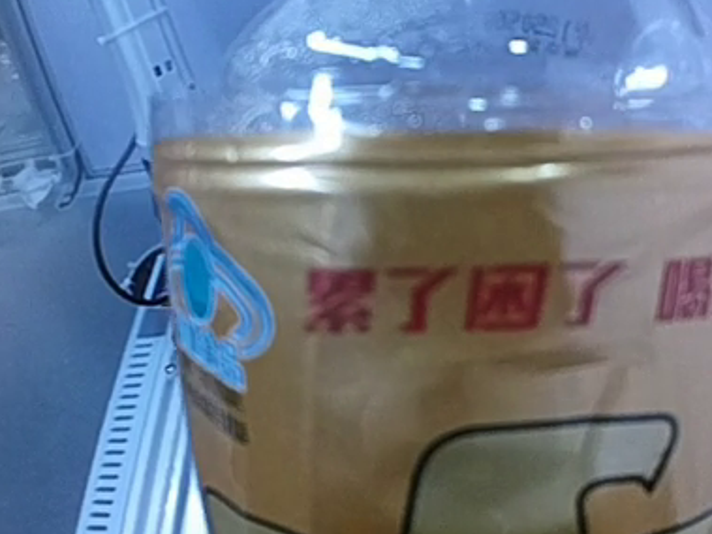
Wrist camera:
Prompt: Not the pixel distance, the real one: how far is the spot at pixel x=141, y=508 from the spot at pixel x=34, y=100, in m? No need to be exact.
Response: 0.52 m

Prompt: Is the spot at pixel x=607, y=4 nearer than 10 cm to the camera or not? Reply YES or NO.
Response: YES

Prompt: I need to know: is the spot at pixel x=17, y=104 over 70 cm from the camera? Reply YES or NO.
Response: YES

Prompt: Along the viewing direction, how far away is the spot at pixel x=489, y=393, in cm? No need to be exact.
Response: 5 cm

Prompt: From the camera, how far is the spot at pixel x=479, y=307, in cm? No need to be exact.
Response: 5 cm

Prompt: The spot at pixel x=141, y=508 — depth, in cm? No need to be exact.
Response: 43 cm

